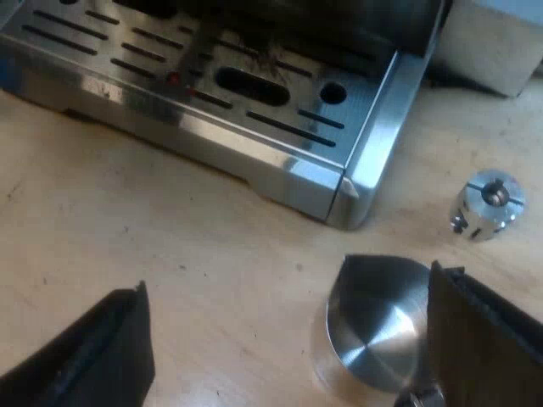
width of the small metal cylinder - 53mm
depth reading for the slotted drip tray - 356mm
